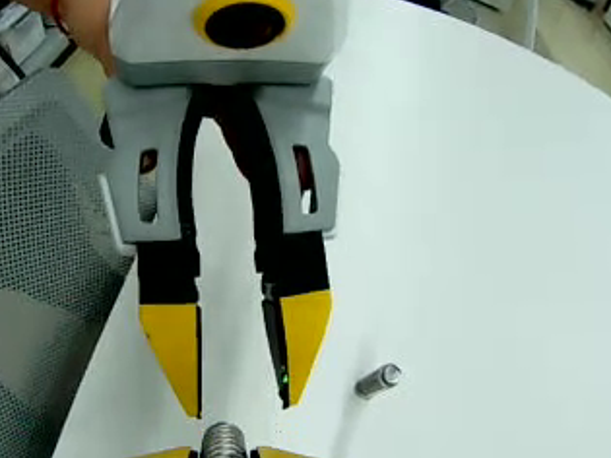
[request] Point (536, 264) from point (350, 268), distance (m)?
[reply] 0.210
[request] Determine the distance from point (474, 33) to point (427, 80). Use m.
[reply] 0.224
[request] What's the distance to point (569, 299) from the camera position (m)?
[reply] 0.366
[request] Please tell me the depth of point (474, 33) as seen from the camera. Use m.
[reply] 0.614
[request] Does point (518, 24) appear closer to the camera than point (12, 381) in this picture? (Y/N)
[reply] N
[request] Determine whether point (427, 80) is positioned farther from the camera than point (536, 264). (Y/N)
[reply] Y
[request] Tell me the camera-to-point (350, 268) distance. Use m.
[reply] 0.344
